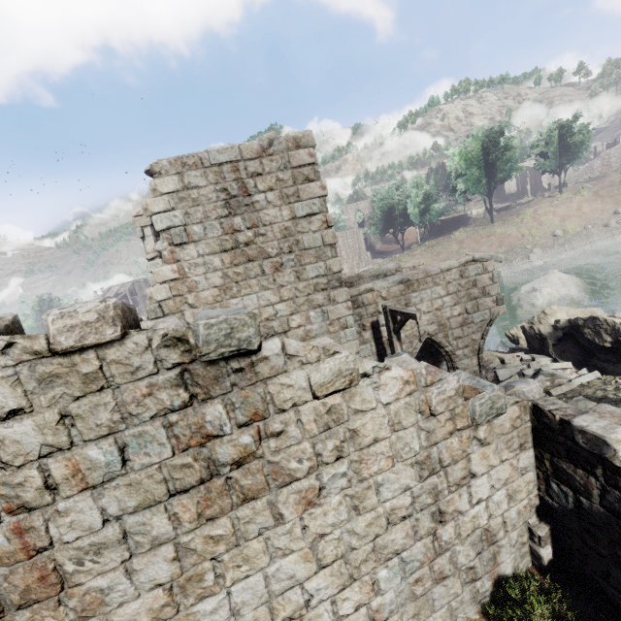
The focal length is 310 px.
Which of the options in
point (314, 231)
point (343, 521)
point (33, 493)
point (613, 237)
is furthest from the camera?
point (613, 237)

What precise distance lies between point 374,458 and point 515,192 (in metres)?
81.2

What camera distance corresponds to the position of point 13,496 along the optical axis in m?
3.02

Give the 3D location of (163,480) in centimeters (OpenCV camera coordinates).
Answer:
(-163, 189, 345)

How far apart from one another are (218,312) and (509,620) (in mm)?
7021

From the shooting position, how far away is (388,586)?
4.68 meters

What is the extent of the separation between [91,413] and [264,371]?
1.80 meters

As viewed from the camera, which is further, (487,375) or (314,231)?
(487,375)

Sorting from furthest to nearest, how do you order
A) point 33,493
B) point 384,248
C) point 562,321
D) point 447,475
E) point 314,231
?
point 384,248, point 562,321, point 314,231, point 447,475, point 33,493

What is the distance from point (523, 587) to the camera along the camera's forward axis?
541 cm

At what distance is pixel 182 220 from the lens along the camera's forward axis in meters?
7.77

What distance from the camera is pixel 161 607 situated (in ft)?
11.8

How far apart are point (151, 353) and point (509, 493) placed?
6.25 meters

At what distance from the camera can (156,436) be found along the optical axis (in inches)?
133

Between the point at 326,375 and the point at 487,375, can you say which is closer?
the point at 326,375

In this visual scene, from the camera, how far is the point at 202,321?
132 inches

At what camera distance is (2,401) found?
9.60ft

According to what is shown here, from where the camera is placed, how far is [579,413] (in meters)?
5.05

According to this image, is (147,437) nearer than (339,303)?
Yes

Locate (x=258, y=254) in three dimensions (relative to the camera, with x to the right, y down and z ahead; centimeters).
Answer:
(-139, -149, 830)

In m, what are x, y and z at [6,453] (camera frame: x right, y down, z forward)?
(-2.91, 1.37, 2.97)

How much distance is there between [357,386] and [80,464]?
10.5 feet

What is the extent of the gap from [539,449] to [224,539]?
210 inches
